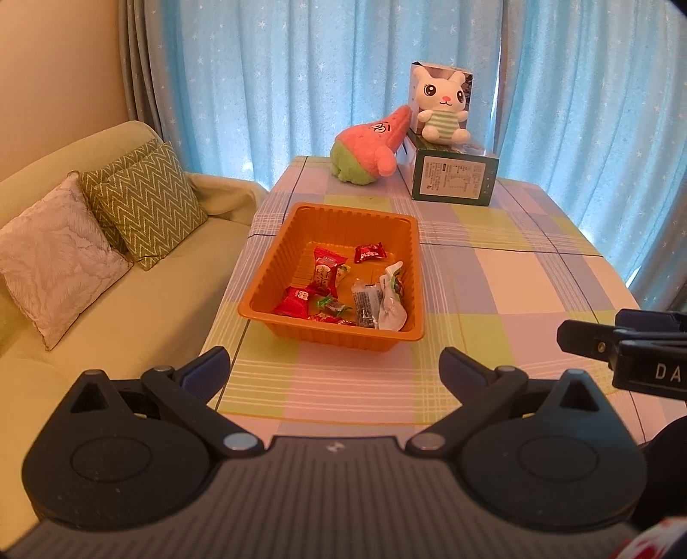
Which is the far one, the point at (x=389, y=303) or the point at (x=270, y=140)? Answer in a sentence.
The point at (x=270, y=140) is farther.
Is the point at (x=114, y=75) further back in the scene than the point at (x=592, y=296)?
yes
What's farther from the viewpoint: the point at (x=373, y=95) or the point at (x=141, y=112)? Answer in a sentence.
The point at (x=141, y=112) is deeper.
The point at (x=280, y=430) — depth? Roughly is fine. Tell me briefly.
31 centimeters, roughly.
What is the true 3D distance from the point at (x=280, y=430) to the point at (x=270, y=140)? Roughly is fine. Tell me briefly.
112 centimeters or so.
How far from the point at (x=141, y=112) is the point at (x=389, y=303)? Roughly is fine. Tell me briefly.
About 155 centimeters, straight-line.
